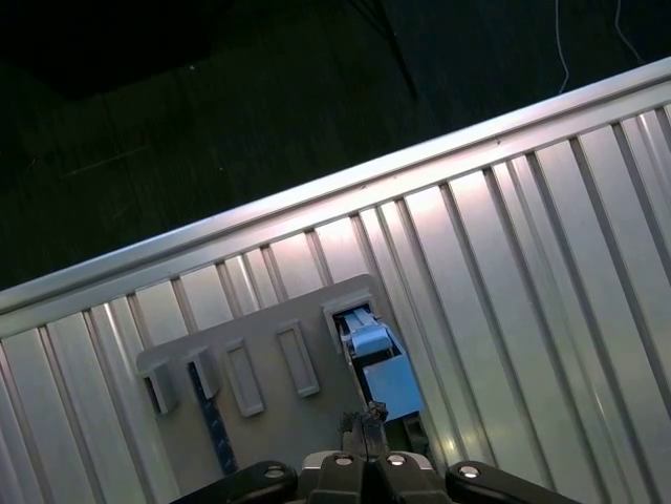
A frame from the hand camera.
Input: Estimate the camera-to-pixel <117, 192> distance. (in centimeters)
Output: 115.7cm
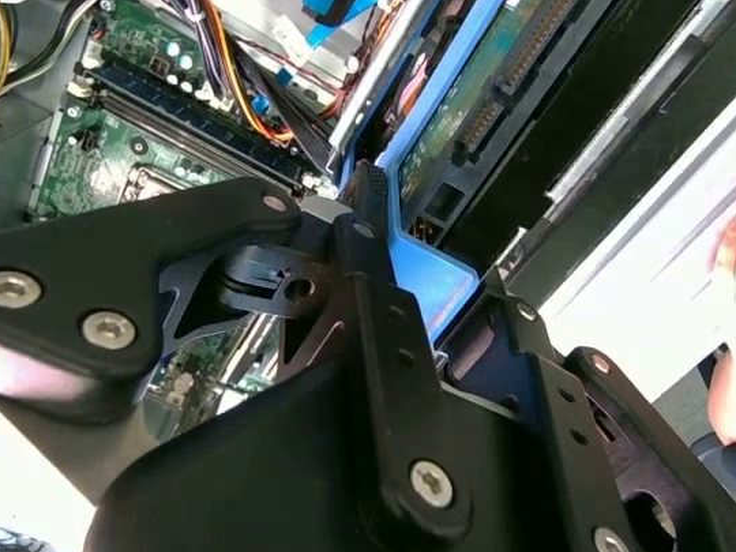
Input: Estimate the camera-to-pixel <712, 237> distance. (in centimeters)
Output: 38.9cm
